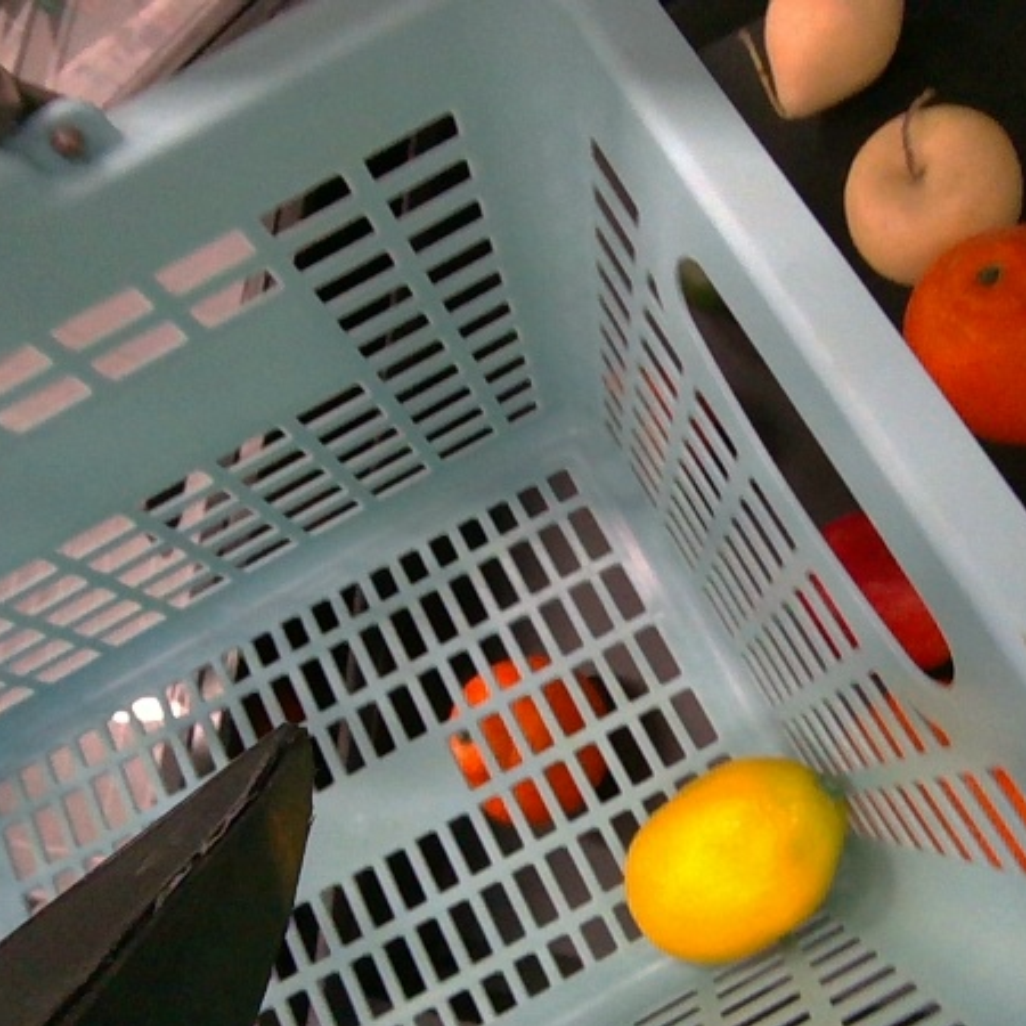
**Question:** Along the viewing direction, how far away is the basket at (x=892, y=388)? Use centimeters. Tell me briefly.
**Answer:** The basket at (x=892, y=388) has a depth from the camera of 15.8 centimeters.

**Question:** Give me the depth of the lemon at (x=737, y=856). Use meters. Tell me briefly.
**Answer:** The camera is separated from the lemon at (x=737, y=856) by 0.281 meters.

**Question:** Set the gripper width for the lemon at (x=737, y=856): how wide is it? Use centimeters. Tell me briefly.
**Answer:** The real-world width of the lemon at (x=737, y=856) is close to 7.7 centimeters.

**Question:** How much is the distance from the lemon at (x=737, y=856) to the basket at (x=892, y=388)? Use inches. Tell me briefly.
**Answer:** Straight-line distance, the lemon at (x=737, y=856) to the basket at (x=892, y=388): 6.8 inches.

